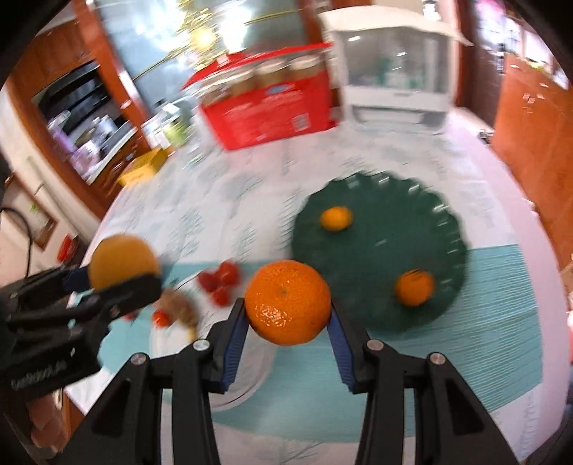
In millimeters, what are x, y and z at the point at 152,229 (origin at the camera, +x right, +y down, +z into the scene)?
(-298, -36, 418)

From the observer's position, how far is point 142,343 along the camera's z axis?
0.896 ft

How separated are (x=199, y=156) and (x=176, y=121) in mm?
160

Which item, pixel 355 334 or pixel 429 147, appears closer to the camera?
pixel 355 334

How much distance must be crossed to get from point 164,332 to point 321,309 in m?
0.285

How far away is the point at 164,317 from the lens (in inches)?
10.67

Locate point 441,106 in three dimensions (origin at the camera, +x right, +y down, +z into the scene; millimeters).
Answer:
(328, -297, 306)

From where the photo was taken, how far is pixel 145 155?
1.970 feet

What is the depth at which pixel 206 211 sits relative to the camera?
39.9cm

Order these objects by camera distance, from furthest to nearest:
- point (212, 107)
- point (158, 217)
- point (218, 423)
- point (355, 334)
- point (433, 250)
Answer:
point (158, 217) > point (212, 107) > point (433, 250) > point (218, 423) > point (355, 334)

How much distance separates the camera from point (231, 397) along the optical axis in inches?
8.30

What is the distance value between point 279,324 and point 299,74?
1.484ft

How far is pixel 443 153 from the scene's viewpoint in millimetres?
344

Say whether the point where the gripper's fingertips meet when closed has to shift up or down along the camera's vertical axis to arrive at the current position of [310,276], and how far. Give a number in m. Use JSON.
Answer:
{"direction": "up", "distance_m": 0.021}

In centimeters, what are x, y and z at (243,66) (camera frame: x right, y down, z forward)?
(-8.9, -36.7, 32.8)

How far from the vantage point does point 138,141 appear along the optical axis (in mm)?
1356

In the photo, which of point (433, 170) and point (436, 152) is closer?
point (433, 170)

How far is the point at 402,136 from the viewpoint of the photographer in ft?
1.306

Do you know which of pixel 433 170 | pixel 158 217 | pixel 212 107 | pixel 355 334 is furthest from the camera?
pixel 158 217

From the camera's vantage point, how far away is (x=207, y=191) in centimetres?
43.4

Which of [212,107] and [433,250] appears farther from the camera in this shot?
[212,107]

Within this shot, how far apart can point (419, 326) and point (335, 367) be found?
0.100 meters

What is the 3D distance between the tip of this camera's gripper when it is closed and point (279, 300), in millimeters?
31

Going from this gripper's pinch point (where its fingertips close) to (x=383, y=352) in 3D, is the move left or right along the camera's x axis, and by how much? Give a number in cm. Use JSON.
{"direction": "right", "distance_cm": 3.5}

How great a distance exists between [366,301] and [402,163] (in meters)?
0.280

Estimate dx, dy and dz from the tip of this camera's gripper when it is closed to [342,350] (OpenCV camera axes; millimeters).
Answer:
(22, 8, -45)

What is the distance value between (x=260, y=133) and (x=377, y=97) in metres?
0.277
